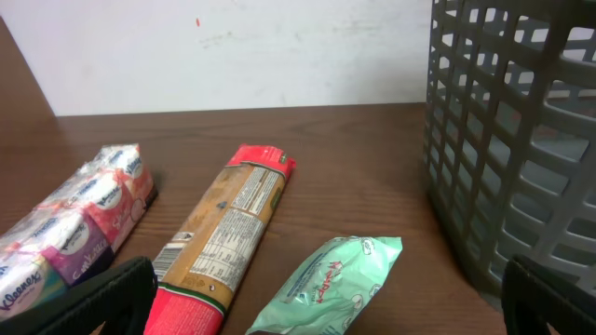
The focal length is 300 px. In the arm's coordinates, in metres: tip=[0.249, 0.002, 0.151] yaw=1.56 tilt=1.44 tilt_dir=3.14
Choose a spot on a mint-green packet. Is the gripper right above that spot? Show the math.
Mint-green packet: at (336, 278)
Spot straight below the gripper: below the picture
Offset right in the picture ≈ 0.023 m
Offset up in the picture ≈ 0.083 m
Picture right, in the arm's axes = (cos(yaw), sin(yaw)) = (cos(1.56), sin(1.56)) = (0.011, 1.000)
Picture up, in the arm's axes = (-sin(yaw), cos(yaw)) = (-1.000, 0.011)
Move = offset right * picture right + offset up * picture up = 0.023 * (0.011, 1.000) + 0.083 * (-1.000, 0.011) = (-0.083, 0.024) m
Goal = tip + move = (0.249, 0.002) + (-0.083, 0.024) = (0.166, 0.026) m
Length of the move = sqrt((-0.083)^2 + 0.024^2) = 0.086 m
Lined up (within 0.02 m)? 0.086 >= 0.02, so no
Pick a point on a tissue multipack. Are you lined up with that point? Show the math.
Tissue multipack: at (75, 223)
Spot straight below the gripper: below the picture
Offset right in the picture ≈ -0.205 m
Offset up in the picture ≈ 0.136 m
Picture right, in the arm's axes = (cos(yaw), sin(yaw)) = (cos(1.56), sin(1.56)) = (0.011, 1.000)
Picture up, in the arm's axes = (-sin(yaw), cos(yaw)) = (-1.000, 0.011)
Move = offset right * picture right + offset up * picture up = -0.205 * (0.011, 1.000) + 0.136 * (-1.000, 0.011) = (-0.138, -0.204) m
Goal = tip + move = (0.249, 0.002) + (-0.138, -0.204) = (0.111, -0.202) m
Length of the move = sqrt((-0.138)^2 + (-0.204)^2) = 0.246 m
Lined up (within 0.02 m)? 0.246 >= 0.02, so no
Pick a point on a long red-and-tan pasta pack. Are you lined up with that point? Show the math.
Long red-and-tan pasta pack: at (228, 232)
Spot straight below the gripper: below the picture
Offset right in the picture ≈ -0.076 m
Offset up in the picture ≈ 0.151 m
Picture right, in the arm's axes = (cos(yaw), sin(yaw)) = (cos(1.56), sin(1.56)) = (0.011, 1.000)
Picture up, in the arm's axes = (-sin(yaw), cos(yaw)) = (-1.000, 0.011)
Move = offset right * picture right + offset up * picture up = -0.076 * (0.011, 1.000) + 0.151 * (-1.000, 0.011) = (-0.152, -0.074) m
Goal = tip + move = (0.249, 0.002) + (-0.152, -0.074) = (0.097, -0.072) m
Length of the move = sqrt((-0.152)^2 + (-0.074)^2) = 0.169 m
Lined up (within 0.02 m)? 0.169 >= 0.02, so no
